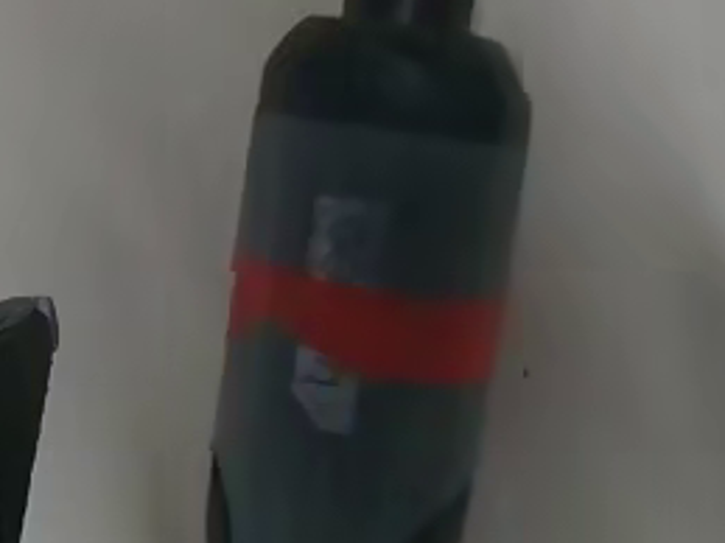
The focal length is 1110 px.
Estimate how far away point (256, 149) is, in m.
0.123
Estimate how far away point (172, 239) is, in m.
0.147
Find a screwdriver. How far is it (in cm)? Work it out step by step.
Location: (390, 130)
Opposite edges: (227, 343), (488, 379)
Size in pixels = √((488 - 227)² + (379 - 343)²) = 263 px
Actual size ≈ 3.0 cm
Distance = focal length × actual size / size in pixels = 1110 × 3.0 / 263 = 12.7 cm
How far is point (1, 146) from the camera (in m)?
0.151
